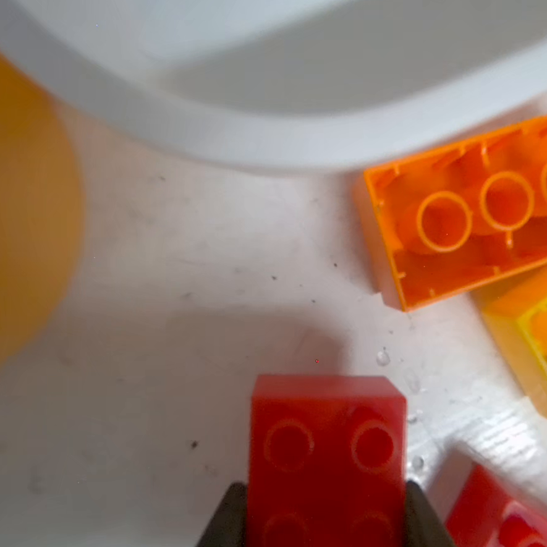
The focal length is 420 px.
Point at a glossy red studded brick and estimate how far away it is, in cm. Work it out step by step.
Pixel: (326, 424)
Edge pixels: (248, 507), (403, 512)
Size in pixels = √((403 − 248)² + (512 − 507)²) = 155 px
Actual size ≈ 2.9 cm
Depth = focal length × actual size / size in pixels = 420 × 2.9 / 155 = 7.9 cm
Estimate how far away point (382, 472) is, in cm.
7.9
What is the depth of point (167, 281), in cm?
11.0
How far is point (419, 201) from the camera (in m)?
0.099
